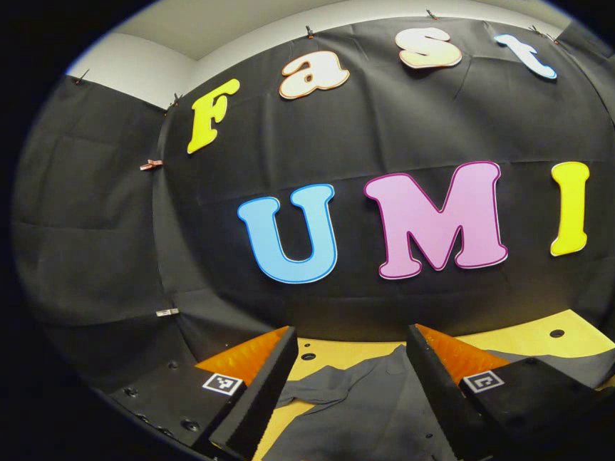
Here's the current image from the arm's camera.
camera depth of pixel (209, 293) (centimetres) = 87.3
measured depth of pixel (452, 87) (centimetres) = 39.6
pixel (491, 340) depth value (centimetres) = 46.0
